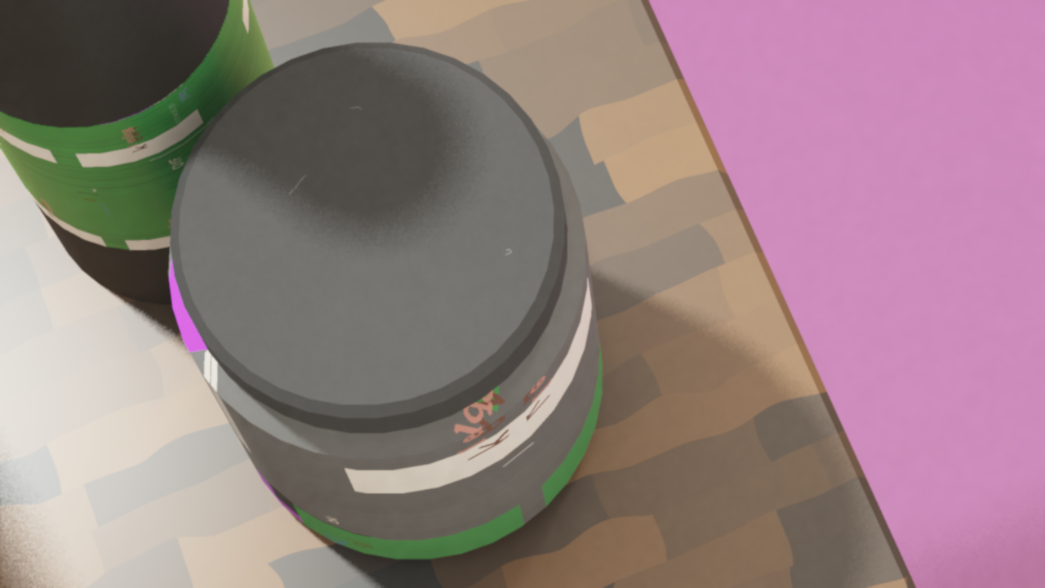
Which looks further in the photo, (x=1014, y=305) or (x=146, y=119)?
(x=1014, y=305)

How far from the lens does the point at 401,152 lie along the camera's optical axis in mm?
603

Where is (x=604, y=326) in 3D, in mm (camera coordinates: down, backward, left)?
(7, -708, -18)

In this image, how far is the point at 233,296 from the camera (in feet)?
1.955

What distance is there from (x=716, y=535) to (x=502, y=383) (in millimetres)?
106

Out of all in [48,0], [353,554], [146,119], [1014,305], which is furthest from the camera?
[1014,305]

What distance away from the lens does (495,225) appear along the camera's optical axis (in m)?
0.597

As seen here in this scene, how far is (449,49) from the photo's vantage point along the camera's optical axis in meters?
0.731

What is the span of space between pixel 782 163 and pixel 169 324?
2.654 ft

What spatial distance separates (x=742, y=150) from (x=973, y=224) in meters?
0.114

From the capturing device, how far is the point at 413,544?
2.214 ft

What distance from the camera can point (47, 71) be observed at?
1.909 feet

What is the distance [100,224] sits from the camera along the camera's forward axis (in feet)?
2.178

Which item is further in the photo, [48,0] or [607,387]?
[607,387]

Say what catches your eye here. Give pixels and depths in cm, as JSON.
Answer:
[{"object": "jar", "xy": [390, 297], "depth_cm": 59.4}]

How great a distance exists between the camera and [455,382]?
589 millimetres

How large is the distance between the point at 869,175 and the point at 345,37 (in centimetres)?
78.5

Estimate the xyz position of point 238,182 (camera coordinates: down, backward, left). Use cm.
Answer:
(-2.1, -60.3, 5.4)
